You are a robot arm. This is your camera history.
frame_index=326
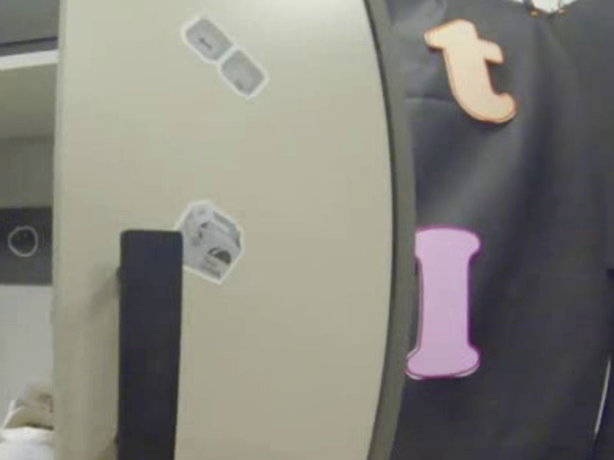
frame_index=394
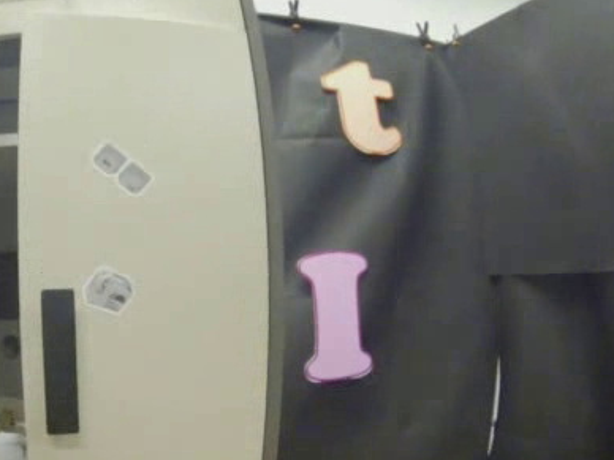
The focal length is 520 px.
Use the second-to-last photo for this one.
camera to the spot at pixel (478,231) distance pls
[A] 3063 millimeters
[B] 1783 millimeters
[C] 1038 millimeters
[C] 1038 millimeters
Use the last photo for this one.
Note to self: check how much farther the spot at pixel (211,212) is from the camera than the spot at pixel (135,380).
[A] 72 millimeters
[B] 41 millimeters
[A] 72 millimeters
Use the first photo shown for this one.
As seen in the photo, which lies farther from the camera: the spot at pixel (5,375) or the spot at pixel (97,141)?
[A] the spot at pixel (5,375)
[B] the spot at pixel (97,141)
[A] the spot at pixel (5,375)
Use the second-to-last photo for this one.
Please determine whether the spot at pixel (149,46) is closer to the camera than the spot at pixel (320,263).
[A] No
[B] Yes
[B] Yes
